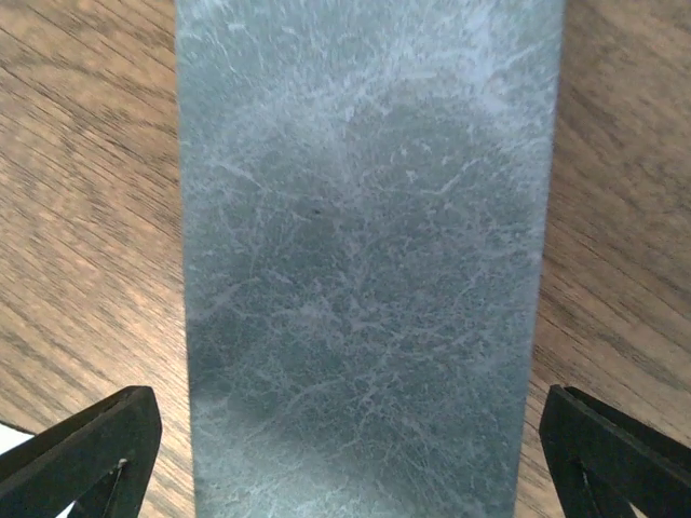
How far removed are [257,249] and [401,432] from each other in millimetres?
42

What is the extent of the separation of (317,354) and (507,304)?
34 millimetres

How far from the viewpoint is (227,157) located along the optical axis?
2.89 inches

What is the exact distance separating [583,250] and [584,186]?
0.050 feet

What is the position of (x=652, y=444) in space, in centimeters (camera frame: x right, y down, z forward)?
(4.9, 3.0, 6.7)

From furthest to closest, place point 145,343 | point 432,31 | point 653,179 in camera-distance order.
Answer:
point 145,343 → point 653,179 → point 432,31

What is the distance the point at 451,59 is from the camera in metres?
0.065

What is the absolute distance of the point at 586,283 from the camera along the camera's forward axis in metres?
0.101

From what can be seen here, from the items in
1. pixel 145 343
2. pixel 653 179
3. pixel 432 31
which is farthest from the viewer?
pixel 145 343

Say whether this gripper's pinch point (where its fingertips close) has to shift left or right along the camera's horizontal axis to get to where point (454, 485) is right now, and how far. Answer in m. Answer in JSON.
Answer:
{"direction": "right", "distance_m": 0.019}

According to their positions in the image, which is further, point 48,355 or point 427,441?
point 48,355

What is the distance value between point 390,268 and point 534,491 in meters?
0.085

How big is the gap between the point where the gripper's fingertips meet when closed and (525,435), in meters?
0.050

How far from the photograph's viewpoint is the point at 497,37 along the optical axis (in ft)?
0.210

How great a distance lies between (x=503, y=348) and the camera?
2.81 inches

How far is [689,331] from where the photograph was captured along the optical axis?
9.9 cm

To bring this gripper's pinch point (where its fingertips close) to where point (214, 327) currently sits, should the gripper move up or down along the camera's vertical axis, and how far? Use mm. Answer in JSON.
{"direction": "up", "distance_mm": 22}

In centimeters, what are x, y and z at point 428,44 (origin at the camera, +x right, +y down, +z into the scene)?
(1.3, -3.4, 6.5)

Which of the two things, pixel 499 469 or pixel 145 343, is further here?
pixel 145 343

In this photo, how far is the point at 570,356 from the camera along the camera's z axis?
10.4 centimetres

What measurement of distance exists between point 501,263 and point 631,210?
0.165 feet

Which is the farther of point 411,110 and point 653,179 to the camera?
point 653,179

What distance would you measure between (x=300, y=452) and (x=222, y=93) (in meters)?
0.067

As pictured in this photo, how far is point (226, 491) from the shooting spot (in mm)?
84

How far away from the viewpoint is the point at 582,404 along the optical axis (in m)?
0.081

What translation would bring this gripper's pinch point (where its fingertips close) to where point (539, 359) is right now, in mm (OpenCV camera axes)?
(48, -9, 11)

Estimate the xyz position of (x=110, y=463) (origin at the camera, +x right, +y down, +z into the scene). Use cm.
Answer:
(-4.2, 3.7, 7.5)
